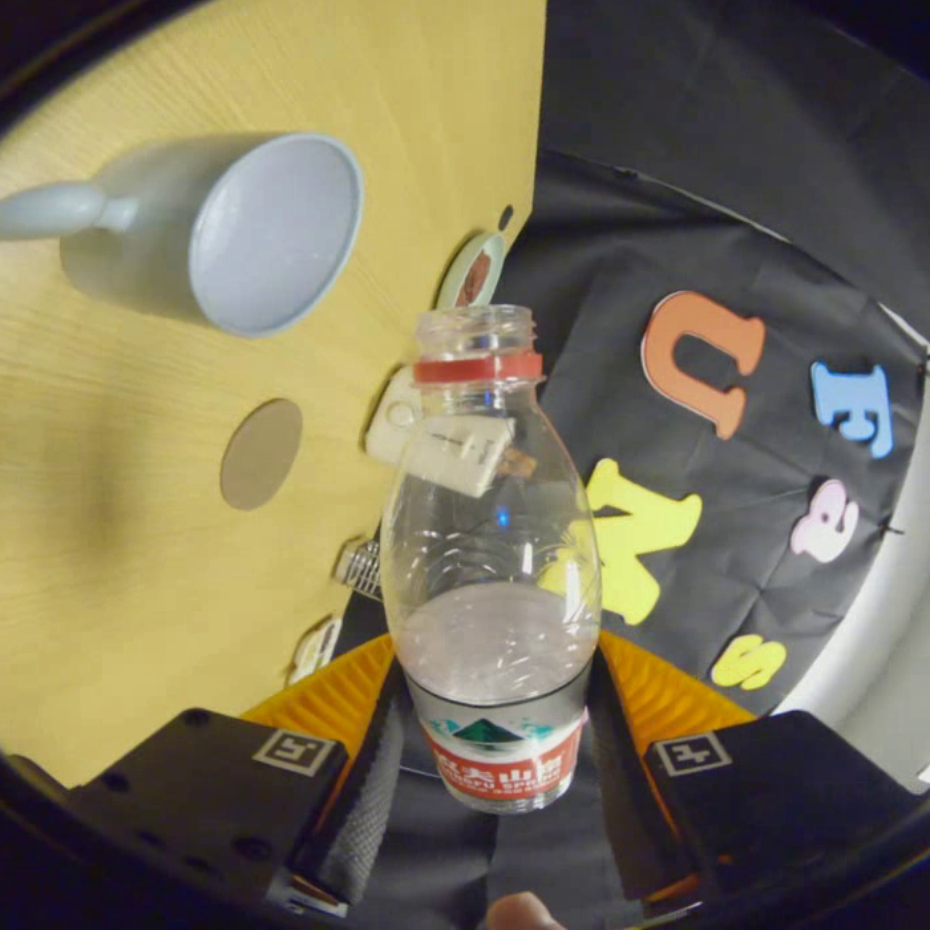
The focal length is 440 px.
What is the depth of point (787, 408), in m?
0.932
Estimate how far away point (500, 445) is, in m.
0.103
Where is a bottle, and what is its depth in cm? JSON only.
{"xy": [488, 540], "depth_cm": 10.3}
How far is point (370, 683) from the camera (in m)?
0.106
